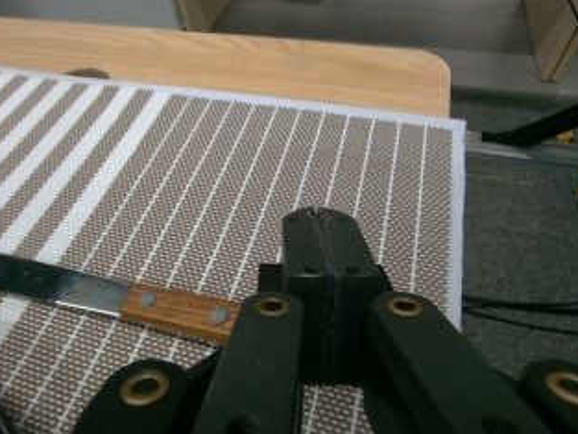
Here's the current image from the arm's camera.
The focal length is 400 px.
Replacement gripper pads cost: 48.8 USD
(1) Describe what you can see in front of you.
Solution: A black gripper reaches over a striped brown and white mat on a light wooden table. A utensil with a metal blade and a riveted wooden handle lies on the mat to the left. Grey carpet and some dark cables are visible to the right of the table.
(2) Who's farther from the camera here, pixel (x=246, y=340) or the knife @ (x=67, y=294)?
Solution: The knife @ (x=67, y=294).
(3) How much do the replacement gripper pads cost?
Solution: The replacement gripper pads cost 48.8 USD.
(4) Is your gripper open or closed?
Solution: My gripper is closed.
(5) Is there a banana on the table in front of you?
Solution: No, there isn't.
